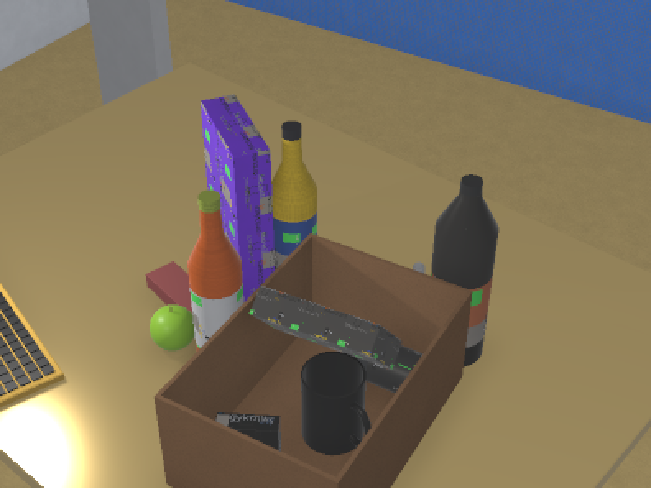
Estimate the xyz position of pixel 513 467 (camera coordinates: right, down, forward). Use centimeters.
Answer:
(25.4, 30.2, 137.2)

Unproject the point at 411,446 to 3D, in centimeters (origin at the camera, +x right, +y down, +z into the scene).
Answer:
(11.7, 27.4, 137.3)

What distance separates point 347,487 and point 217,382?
0.905ft

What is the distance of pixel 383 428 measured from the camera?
1229mm

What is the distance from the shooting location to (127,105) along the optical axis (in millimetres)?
2117

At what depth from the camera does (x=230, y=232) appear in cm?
158.6

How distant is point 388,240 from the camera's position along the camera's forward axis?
1759 millimetres

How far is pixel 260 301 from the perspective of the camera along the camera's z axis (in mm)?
1347

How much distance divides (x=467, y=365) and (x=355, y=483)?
1.248 ft

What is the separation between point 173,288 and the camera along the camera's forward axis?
5.304ft

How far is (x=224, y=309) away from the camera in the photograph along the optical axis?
142.7 centimetres

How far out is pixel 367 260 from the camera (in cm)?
146.1

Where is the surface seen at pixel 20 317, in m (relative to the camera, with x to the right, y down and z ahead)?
(-0.480, 0.117, 1.580)

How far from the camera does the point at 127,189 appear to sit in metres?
1.877
